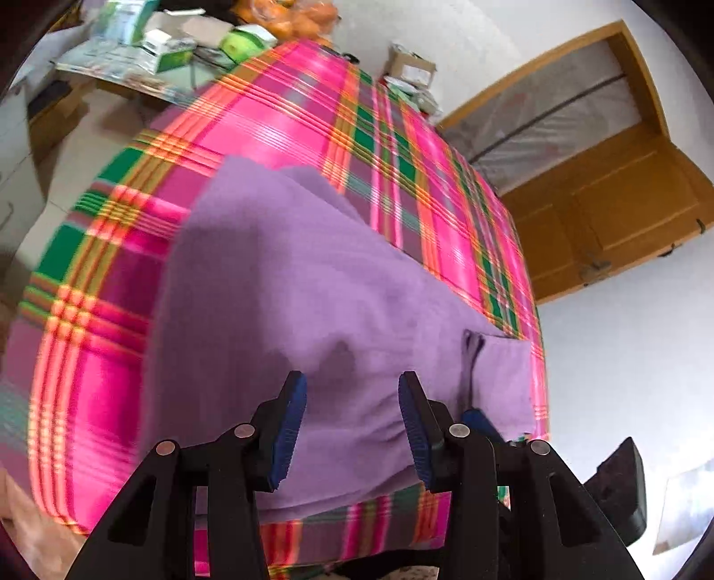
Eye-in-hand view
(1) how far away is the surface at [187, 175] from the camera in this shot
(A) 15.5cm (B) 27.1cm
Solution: A
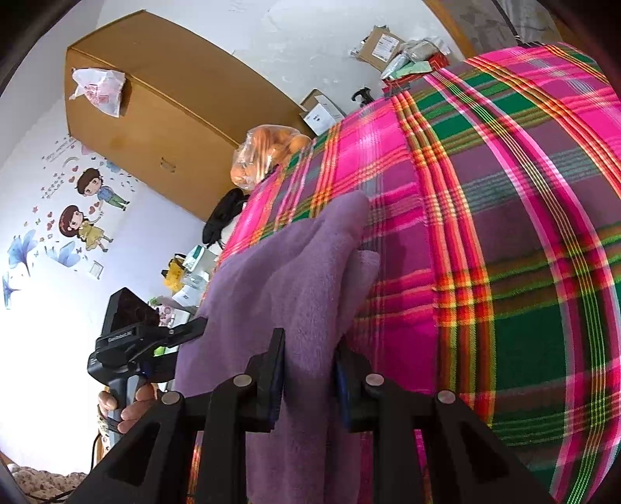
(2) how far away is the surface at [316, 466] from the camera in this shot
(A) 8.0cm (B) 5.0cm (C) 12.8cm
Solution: A
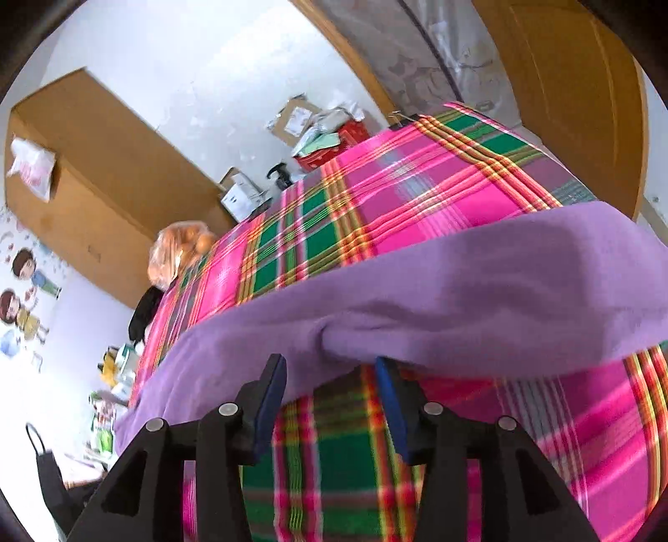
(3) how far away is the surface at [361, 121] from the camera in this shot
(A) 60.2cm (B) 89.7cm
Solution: B
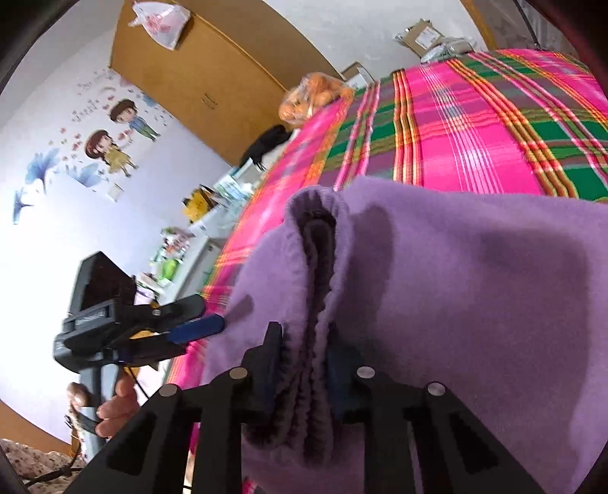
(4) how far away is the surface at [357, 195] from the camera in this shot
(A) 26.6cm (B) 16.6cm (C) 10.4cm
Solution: B
